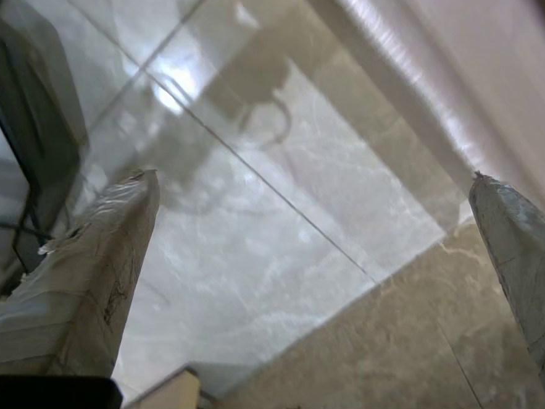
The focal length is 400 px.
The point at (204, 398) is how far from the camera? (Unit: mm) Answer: Looks like 862 mm.
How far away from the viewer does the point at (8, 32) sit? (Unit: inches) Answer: 16.2 in or so.
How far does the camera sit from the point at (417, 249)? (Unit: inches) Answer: Roughly 26.3 in.
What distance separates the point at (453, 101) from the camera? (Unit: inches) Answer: Its depth is about 12.5 in.
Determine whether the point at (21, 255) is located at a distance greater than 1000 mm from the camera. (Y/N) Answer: N
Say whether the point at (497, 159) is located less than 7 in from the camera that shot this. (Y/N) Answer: N
